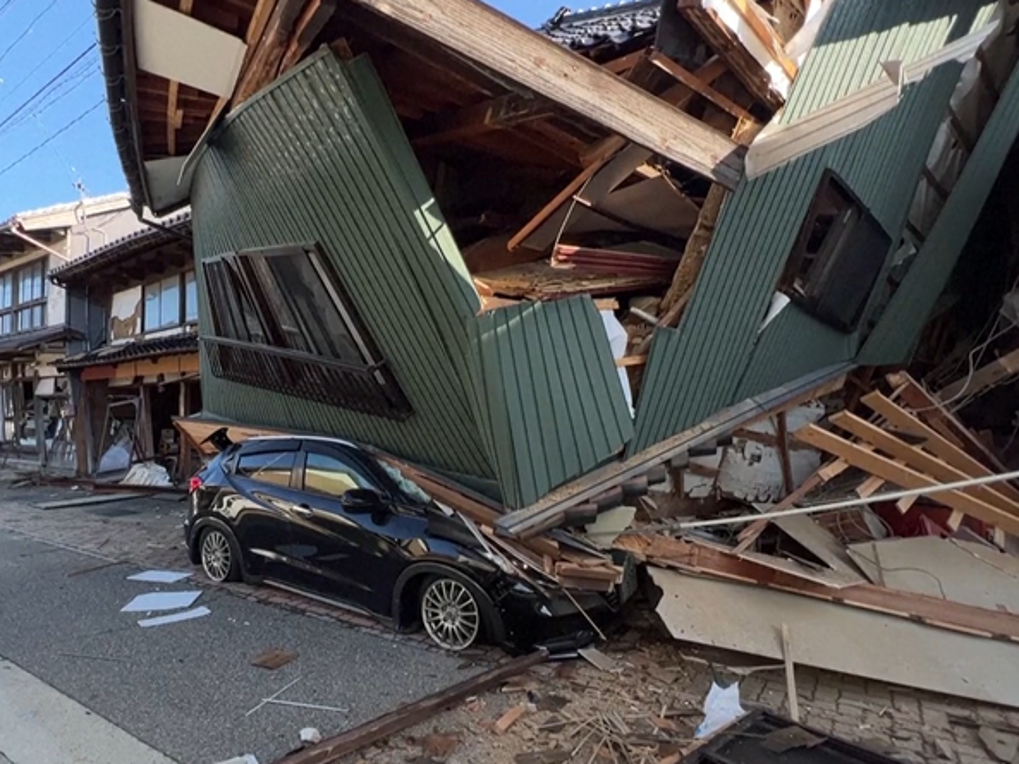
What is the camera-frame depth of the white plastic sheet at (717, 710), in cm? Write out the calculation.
Opposite edges: (712, 683), (712, 734)
Real size across the line of sight ~ 30.2 cm
Size in pixels = 734 - 683 = 51 px
Focal length ~ 650 px
Distance = focal length * real size / size in pixels = 650 * 30.2 / 51 = 384.9 cm
